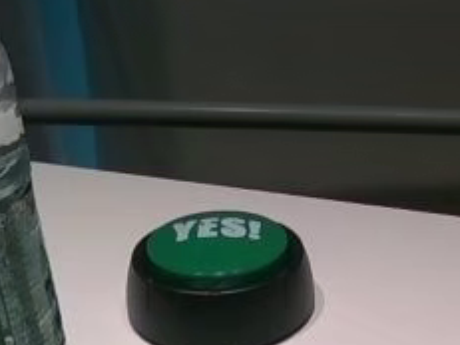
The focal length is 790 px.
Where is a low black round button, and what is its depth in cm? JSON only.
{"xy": [220, 278], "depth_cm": 33.3}
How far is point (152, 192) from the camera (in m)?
0.488
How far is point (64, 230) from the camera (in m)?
0.445
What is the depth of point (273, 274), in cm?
34.2
